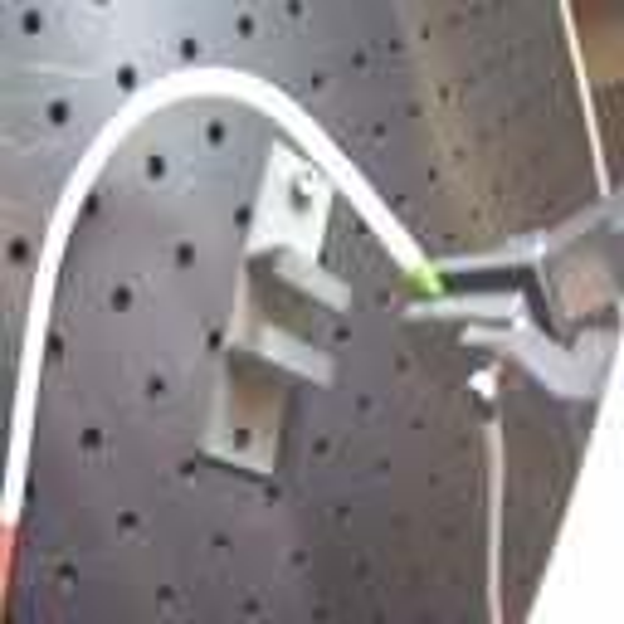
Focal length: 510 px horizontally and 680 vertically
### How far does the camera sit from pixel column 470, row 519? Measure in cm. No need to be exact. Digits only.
25

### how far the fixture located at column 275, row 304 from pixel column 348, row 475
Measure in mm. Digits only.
63

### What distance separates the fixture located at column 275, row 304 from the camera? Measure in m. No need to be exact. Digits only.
0.18

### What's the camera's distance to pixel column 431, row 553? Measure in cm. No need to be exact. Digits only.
23

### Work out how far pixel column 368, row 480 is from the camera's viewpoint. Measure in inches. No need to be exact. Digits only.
8

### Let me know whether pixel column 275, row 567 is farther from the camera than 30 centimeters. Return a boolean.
False

